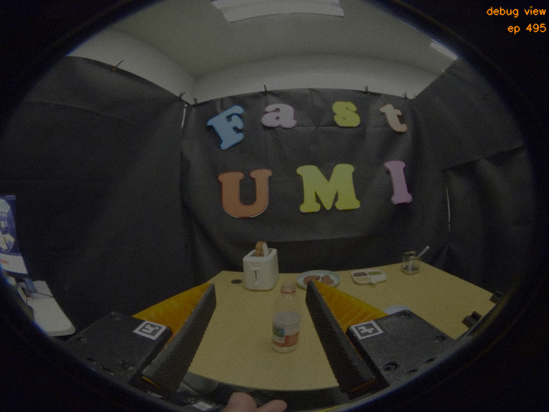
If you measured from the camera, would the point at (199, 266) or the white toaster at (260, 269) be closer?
the white toaster at (260, 269)
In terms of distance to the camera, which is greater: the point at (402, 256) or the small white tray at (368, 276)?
the point at (402, 256)
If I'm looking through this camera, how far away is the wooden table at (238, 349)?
32.4 cm
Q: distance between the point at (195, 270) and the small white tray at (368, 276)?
100.3 cm
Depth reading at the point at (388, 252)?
94.4 cm
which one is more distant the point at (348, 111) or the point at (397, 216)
the point at (348, 111)
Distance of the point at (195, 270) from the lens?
105.9 cm
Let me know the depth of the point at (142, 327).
5.5 cm
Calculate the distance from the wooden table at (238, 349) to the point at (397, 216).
110.7 cm
